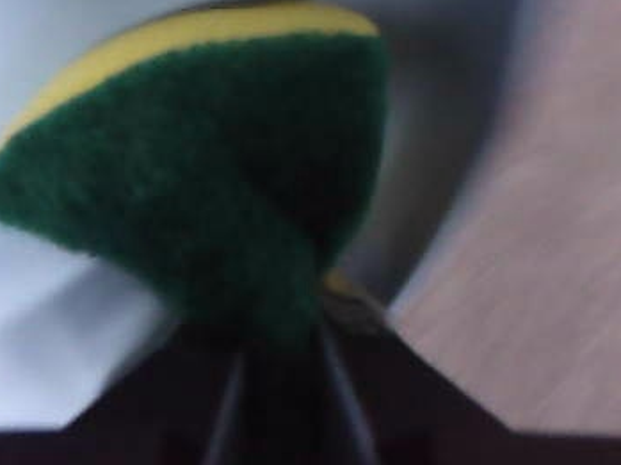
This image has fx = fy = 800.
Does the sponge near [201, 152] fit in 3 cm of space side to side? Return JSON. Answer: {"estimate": false}
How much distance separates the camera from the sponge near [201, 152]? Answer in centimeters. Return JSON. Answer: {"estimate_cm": 13.8}
